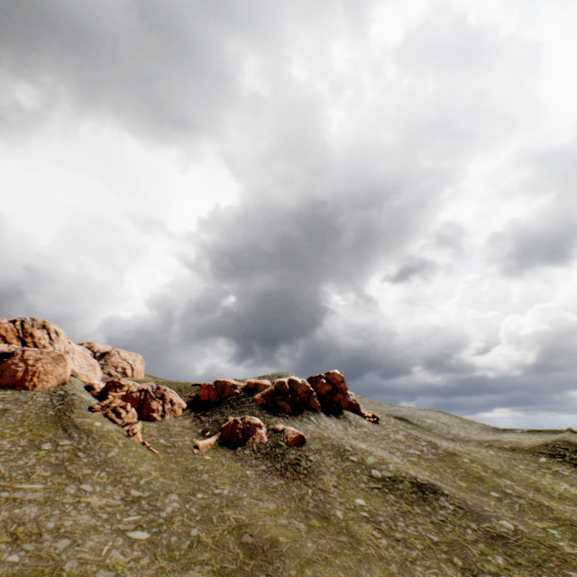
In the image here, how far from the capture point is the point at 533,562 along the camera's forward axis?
2481 centimetres

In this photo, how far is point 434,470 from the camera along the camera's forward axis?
3916 centimetres

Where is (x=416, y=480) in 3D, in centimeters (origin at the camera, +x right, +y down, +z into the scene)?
(1502, 2266, 3397)

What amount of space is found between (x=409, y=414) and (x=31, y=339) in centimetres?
8855

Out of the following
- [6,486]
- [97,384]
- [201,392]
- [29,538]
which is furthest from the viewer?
[201,392]

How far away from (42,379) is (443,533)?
5038 centimetres

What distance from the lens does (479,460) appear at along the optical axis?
45.3m

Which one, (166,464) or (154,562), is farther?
(166,464)

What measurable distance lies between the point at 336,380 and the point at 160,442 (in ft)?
110

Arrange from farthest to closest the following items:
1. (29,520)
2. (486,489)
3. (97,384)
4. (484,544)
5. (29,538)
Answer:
1. (97,384)
2. (486,489)
3. (484,544)
4. (29,520)
5. (29,538)

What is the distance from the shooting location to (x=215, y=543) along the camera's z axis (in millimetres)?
22594

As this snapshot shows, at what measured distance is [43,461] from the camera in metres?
25.9

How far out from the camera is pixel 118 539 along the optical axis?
69.1 feet

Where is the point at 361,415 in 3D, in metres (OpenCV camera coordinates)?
(14.23, 24.83, 56.56)

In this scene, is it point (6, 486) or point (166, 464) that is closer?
point (6, 486)

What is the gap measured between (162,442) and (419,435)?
143ft

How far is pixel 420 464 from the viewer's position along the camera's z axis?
1582 inches

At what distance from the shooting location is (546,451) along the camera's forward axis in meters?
48.7

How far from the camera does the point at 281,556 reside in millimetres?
21703

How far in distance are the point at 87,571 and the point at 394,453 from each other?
125ft

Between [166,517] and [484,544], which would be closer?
[166,517]

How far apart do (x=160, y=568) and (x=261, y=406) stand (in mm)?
27663

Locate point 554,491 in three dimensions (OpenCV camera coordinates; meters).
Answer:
(34.17, 26.07, 37.00)
